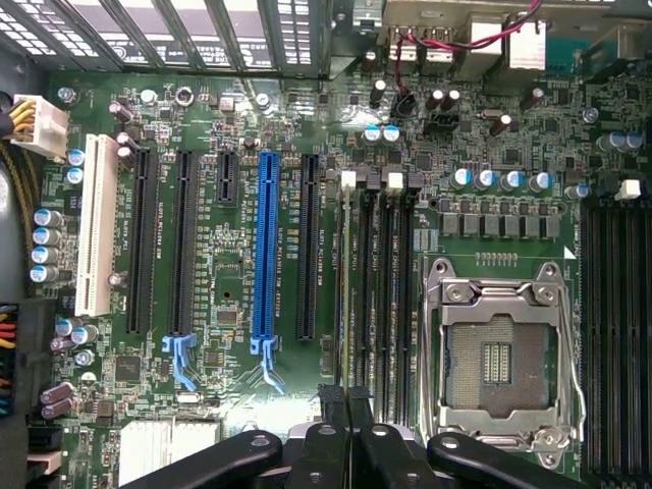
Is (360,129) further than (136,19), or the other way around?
(360,129)

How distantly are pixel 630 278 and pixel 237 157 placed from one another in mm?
208

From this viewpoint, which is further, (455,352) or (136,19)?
(455,352)

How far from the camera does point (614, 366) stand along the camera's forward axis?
19.9 cm

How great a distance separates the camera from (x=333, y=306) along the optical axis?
0.653 ft

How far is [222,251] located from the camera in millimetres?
200

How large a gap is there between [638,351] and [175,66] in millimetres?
273

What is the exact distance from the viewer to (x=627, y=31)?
0.18m

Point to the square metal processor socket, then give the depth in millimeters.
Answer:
(498, 358), 197 millimeters

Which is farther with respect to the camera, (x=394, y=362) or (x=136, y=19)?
(x=394, y=362)

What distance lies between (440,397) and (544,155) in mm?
135

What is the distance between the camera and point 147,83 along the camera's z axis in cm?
20.4

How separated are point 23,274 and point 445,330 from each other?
8.23 inches

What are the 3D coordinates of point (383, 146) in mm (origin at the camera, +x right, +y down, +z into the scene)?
(30, -53, 205)

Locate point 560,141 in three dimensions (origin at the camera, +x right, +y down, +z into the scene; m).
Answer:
(0.123, -0.056, 0.207)

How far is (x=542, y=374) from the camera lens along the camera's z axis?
197 millimetres

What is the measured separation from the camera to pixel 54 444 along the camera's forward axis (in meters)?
0.19

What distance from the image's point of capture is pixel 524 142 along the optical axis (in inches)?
8.12
